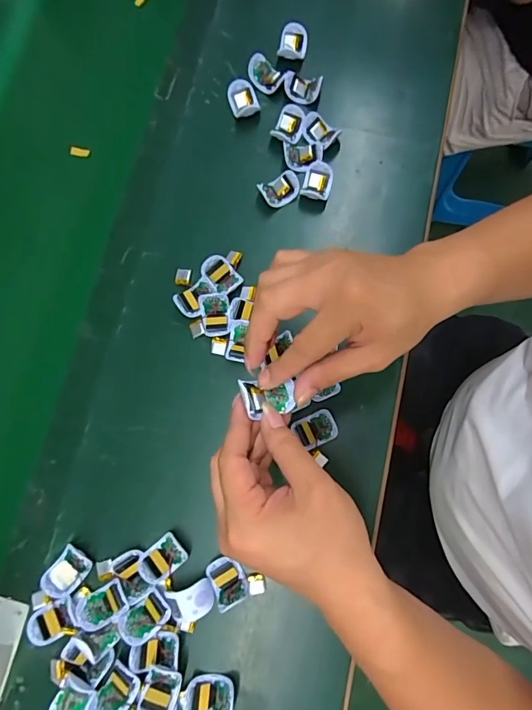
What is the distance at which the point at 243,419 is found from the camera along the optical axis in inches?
11.36

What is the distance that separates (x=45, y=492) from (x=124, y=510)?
79 millimetres

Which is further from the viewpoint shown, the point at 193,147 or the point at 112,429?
the point at 193,147

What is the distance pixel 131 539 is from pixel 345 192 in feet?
1.38

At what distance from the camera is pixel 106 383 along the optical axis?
0.45 m

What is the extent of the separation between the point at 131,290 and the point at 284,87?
11.44 inches

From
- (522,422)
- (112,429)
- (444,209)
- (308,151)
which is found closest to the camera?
(522,422)

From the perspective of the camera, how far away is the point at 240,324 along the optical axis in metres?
0.44

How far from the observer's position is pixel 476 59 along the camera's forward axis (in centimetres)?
66.7

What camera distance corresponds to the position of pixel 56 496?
0.43 meters

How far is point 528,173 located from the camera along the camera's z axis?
1.26 m

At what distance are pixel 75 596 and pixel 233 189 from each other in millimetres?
431

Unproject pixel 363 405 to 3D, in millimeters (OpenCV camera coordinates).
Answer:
(101, 52, 423)

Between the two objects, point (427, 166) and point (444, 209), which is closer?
point (427, 166)

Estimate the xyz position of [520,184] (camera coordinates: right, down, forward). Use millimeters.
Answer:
(814, -540, 1305)

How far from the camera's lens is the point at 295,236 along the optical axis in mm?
468

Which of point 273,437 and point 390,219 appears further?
point 390,219

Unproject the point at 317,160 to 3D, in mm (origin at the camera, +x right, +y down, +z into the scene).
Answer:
(59, -212, 472)

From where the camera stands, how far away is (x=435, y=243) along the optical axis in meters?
0.33

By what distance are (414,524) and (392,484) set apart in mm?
56

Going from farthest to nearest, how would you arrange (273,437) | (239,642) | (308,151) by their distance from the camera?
(308,151)
(239,642)
(273,437)

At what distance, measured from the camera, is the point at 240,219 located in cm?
47.0

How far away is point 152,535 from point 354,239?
14.32 inches
